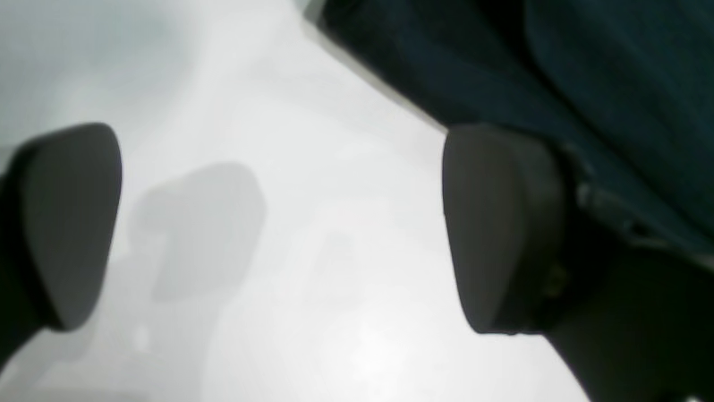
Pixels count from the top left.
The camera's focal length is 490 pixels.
How far is the spot at (579, 307) from me, looking through this camera? No need to be exact. Tell me briefly.
Answer:
3 in, roughly.
How far is the spot at (417, 295) from me, looking through this camera? No need to be exact. Tell me briefly.
Answer:
8 in, roughly.
How far is the spot at (400, 286) from me, looking through this camera? No need to be exact. Tell me briefly.
Answer:
8 in, roughly.
How far is the spot at (280, 215) from me, looking through this camera? No need to be exact. Tell me briefly.
Answer:
7 in, roughly.
How far is the spot at (55, 207) from me, looking through this camera? No need to be exact. Tell me briefly.
Answer:
3 in, roughly.
How far is the spot at (67, 166) from me, looking through this camera? No need to be exact. Tell me briefly.
Answer:
3 in, roughly.
Can you tell how far the spot at (107, 78) is from the camera? No need to be exact. Tell me briefly.
Answer:
About 5 in from the camera.
